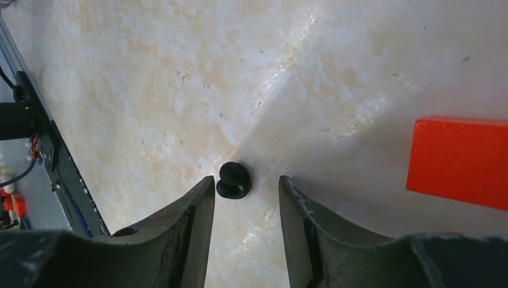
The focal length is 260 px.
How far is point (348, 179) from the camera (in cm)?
12.7
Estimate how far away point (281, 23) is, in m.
0.136
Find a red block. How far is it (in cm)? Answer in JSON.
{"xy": [459, 149], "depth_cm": 7.8}
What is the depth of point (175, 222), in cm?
8.0
